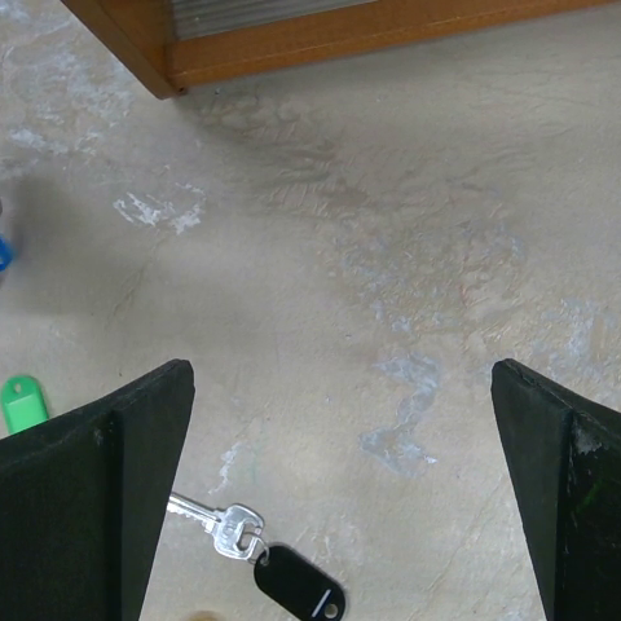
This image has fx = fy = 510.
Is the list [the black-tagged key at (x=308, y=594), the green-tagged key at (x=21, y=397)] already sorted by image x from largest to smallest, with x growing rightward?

yes

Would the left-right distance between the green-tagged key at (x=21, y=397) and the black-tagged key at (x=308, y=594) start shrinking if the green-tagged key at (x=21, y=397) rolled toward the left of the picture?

no

